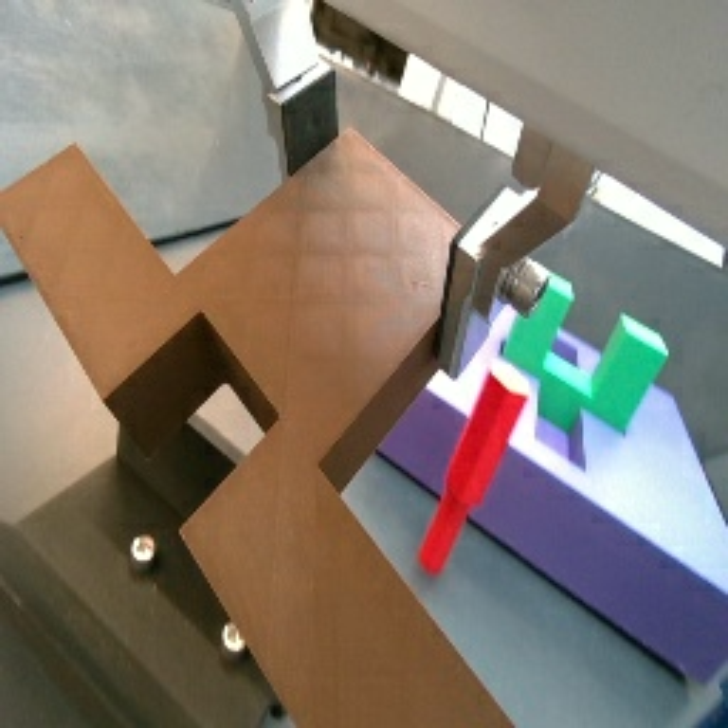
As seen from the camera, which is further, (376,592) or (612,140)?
(376,592)

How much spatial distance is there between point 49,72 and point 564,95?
0.417 meters

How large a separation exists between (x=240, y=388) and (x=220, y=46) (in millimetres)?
514

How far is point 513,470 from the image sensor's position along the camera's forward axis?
0.273 metres

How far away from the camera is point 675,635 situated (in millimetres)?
259

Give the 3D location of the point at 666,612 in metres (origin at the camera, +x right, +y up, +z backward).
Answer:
(0.182, -0.110, -0.257)

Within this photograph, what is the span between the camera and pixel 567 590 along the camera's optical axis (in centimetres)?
28.5

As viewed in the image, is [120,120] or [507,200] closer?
[507,200]

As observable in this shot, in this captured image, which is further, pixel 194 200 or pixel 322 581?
pixel 194 200

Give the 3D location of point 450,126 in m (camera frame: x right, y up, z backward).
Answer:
(0.116, 0.218, -0.543)

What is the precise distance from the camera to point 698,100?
54 millimetres

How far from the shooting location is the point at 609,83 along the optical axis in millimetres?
61

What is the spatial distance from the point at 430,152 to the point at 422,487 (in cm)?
36.3

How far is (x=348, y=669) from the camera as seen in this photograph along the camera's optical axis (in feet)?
0.303

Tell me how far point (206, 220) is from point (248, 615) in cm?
40.8

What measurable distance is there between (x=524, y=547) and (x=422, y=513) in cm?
6.7

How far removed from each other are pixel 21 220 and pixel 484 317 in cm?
14.2

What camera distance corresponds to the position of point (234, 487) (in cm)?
10.8

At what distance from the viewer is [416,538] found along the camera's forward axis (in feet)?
0.890

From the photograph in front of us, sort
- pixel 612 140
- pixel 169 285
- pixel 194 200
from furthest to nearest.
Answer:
pixel 194 200 > pixel 169 285 > pixel 612 140

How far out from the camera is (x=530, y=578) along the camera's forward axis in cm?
28.1

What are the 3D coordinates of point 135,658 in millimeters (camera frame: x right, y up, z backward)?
(-84, -85, -168)

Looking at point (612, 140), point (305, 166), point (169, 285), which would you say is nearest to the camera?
point (612, 140)
